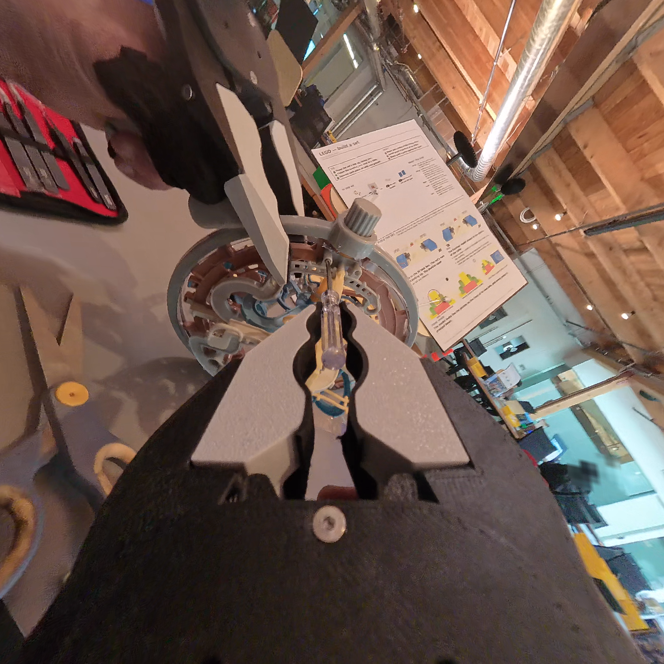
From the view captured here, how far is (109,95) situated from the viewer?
0.454ft

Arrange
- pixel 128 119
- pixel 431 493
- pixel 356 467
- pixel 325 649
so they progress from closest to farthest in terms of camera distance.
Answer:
1. pixel 325 649
2. pixel 431 493
3. pixel 128 119
4. pixel 356 467

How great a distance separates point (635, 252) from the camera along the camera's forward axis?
4.188m

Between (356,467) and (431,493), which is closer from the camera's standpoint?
(431,493)

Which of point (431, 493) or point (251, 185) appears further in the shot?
point (251, 185)

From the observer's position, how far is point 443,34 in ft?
15.069

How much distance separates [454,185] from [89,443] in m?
0.708

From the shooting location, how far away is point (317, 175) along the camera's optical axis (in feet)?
6.511

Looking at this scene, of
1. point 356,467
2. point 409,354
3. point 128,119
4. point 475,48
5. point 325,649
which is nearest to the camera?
point 325,649

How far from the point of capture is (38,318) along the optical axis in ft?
0.630

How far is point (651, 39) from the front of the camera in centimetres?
222.4

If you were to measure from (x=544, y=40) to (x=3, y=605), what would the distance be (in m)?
3.860

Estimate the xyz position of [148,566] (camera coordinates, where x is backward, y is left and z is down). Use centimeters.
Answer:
(-4.4, 2.9, 3.7)

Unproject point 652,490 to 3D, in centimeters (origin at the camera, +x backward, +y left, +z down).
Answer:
(-493.9, -568.0, 280.5)

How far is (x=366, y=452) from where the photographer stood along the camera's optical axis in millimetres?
72

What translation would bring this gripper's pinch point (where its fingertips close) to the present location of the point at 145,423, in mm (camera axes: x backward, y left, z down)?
(-64, 146, 86)

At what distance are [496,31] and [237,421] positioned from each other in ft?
17.930

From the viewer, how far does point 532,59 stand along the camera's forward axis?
2546 mm

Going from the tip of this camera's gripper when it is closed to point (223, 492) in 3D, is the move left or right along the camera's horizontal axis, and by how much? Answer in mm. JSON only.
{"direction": "left", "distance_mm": 23}

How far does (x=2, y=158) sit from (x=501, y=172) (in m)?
5.572

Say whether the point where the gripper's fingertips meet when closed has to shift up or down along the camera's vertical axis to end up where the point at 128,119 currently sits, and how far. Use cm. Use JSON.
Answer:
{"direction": "up", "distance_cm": 11.2}

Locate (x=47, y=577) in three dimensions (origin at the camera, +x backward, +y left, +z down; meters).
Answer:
(-0.143, 0.146, 0.126)

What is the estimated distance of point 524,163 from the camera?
4768mm

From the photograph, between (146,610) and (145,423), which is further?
(145,423)

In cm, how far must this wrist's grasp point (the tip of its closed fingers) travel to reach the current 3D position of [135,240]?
27.7

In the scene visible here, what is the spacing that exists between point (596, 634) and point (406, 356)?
0.219ft

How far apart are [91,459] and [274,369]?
15.8cm
